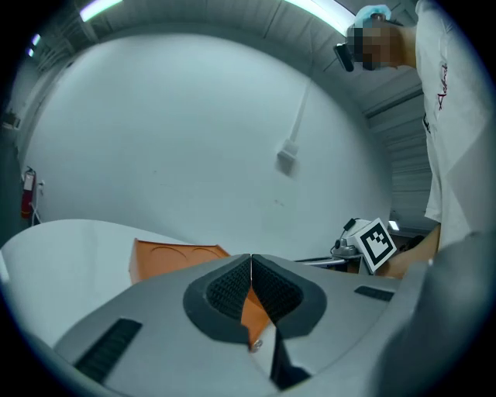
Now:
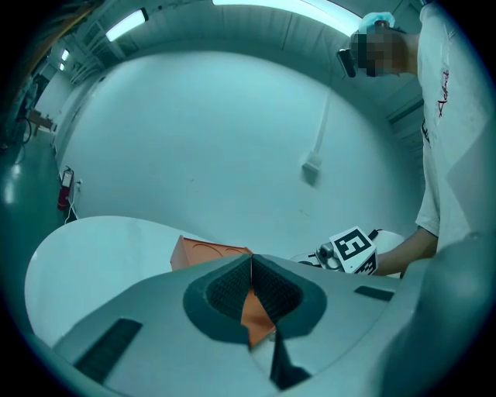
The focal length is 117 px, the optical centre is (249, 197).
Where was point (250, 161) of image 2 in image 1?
[221, 148]
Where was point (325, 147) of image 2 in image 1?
[301, 137]
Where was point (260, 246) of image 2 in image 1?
[232, 243]
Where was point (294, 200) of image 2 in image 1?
[268, 191]
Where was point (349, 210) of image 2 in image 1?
[324, 200]
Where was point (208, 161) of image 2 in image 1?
[173, 149]
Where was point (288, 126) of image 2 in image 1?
[264, 112]
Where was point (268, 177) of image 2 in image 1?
[241, 166]
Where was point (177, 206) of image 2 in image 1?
[140, 202]
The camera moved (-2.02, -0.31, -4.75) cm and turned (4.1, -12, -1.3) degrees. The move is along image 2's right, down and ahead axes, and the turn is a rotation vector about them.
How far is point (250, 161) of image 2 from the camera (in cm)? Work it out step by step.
In image 1: (221, 148)
Lens distortion: small
Corrected for the turn = (221, 148) rotated by (-4.1, 12, 1.3) degrees = (247, 158)
Shift in x = 247 − 250 = -3 px, too small to triangulate
Depth ≈ 57.7 cm
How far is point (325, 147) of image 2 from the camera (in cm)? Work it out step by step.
In image 1: (301, 137)
Lens distortion: too large to triangulate
Depth ≈ 61.5 cm
